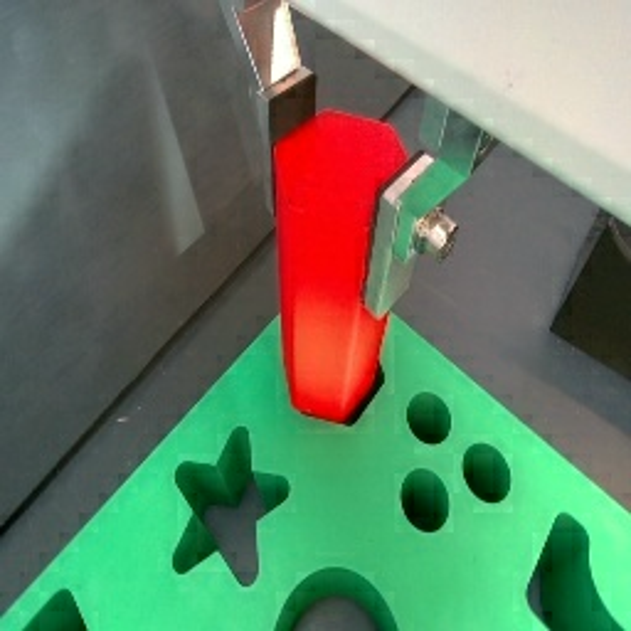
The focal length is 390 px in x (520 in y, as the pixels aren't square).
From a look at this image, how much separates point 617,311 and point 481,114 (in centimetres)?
23.0

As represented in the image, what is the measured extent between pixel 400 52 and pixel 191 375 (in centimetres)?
23.1

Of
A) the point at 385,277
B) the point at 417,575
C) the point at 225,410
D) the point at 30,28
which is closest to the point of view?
the point at 385,277

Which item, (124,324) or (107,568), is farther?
(124,324)

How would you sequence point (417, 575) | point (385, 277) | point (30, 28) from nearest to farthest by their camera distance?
point (385, 277) < point (417, 575) < point (30, 28)

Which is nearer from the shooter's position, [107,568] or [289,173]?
[289,173]

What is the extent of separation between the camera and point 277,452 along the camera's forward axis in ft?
0.62

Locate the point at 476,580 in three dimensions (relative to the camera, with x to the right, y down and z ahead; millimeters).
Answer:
(70, 82, 159)

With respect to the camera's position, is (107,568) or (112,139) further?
(112,139)

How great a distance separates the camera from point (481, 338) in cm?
27.3

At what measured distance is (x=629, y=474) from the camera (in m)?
0.22

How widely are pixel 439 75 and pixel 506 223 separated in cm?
29.4

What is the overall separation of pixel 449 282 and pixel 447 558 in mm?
175

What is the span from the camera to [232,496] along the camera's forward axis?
0.710 feet

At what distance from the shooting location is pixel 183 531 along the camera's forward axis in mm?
175

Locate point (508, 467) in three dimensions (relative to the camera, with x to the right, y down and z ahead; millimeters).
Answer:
(94, 52, 180)

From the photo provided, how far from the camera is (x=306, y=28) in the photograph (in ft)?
1.15

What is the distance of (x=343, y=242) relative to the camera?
0.12m

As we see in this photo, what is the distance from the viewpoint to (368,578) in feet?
0.53

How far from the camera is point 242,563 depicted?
21.2cm

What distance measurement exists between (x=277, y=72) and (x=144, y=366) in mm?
195

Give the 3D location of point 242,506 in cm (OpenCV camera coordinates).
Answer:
(-3.8, 8.3, 22.6)

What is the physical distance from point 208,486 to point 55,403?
0.367 ft
